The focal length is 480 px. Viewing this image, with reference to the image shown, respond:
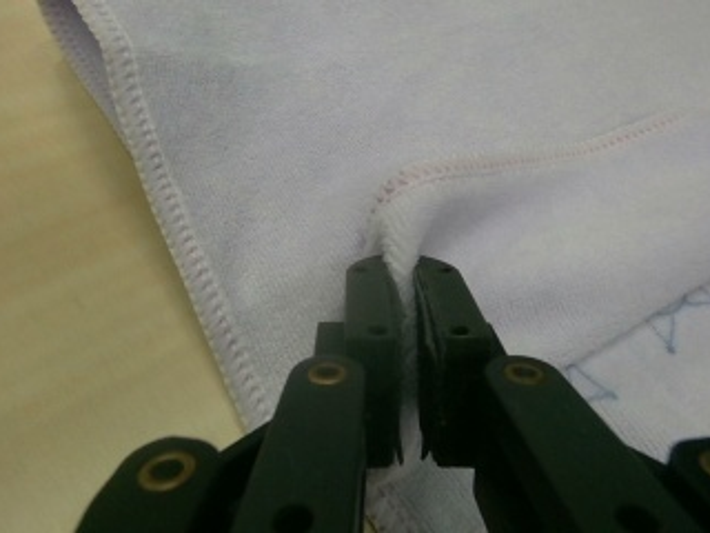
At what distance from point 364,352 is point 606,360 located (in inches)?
2.97

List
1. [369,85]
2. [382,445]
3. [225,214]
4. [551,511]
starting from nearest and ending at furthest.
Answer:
1. [551,511]
2. [382,445]
3. [225,214]
4. [369,85]

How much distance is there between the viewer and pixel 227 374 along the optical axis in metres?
0.090

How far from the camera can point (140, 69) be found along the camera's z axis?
0.114 m

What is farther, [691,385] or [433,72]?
[433,72]

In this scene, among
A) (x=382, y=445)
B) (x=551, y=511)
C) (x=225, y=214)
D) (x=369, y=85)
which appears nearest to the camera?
(x=551, y=511)

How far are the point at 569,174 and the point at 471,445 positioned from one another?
113 millimetres

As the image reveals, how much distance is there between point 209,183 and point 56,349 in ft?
0.162

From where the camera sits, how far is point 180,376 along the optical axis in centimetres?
10.7

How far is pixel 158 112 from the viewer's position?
11.3 cm

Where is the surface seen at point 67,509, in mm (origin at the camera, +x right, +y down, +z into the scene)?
(-55, 47, 92)

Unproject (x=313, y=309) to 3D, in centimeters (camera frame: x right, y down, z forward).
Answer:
(-0.9, 0.9, 10.1)

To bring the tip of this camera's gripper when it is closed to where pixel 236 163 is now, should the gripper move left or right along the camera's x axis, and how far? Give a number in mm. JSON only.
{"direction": "left", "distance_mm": 38}

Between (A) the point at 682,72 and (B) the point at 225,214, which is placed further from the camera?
(A) the point at 682,72

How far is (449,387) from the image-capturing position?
3.01 inches

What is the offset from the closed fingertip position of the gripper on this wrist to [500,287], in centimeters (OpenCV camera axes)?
(2.7, -0.2, 0.6)

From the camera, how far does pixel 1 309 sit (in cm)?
10.6

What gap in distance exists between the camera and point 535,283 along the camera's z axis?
0.122 metres

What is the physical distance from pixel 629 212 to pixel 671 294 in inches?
1.21

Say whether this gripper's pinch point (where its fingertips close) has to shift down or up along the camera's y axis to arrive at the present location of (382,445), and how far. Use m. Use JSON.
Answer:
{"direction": "down", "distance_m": 0.022}

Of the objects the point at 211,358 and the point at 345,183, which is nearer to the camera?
the point at 211,358

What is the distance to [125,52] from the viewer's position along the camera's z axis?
11.4 centimetres

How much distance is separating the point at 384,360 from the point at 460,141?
9.7 centimetres

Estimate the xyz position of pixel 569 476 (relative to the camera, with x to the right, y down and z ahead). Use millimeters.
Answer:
(23, 23, 52)

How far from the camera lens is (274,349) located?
0.312 feet

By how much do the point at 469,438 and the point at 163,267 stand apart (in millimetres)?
72

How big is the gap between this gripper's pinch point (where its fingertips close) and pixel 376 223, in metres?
0.019
